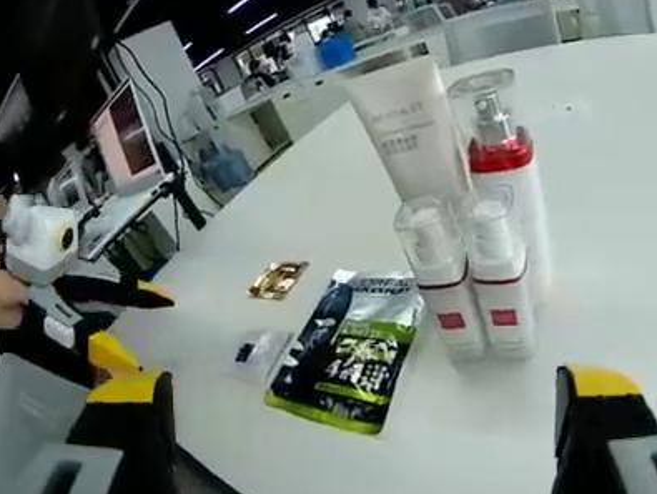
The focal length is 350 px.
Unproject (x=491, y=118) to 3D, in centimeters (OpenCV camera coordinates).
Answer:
(8.6, -6.8, 16.3)

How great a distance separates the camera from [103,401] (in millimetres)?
82

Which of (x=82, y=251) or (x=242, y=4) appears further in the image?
(x=242, y=4)

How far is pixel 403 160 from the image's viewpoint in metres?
0.205

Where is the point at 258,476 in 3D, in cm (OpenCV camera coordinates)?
(-5.6, 17.2, 21.8)

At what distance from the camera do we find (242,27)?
471.3 centimetres

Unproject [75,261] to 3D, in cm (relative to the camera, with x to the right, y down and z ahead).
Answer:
(-27.2, 2.2, 30.4)

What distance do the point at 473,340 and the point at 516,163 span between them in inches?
4.30

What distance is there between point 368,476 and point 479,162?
0.664 ft

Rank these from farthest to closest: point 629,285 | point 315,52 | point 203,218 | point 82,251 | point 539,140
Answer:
point 315,52
point 203,218
point 82,251
point 539,140
point 629,285

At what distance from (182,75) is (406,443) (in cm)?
455.4

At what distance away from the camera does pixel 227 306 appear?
0.431 meters

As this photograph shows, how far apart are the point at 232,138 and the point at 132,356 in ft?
11.946

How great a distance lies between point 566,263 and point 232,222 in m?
0.592

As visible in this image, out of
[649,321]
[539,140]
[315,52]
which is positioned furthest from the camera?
[315,52]

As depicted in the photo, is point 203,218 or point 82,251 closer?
point 82,251

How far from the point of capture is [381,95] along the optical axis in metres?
0.187

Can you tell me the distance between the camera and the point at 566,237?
253 millimetres

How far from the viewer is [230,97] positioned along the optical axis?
353.1cm

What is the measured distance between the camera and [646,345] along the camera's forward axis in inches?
5.76

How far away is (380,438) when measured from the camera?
20.7 centimetres

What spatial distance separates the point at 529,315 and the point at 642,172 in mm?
253

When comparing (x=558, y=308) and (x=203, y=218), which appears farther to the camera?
(x=203, y=218)
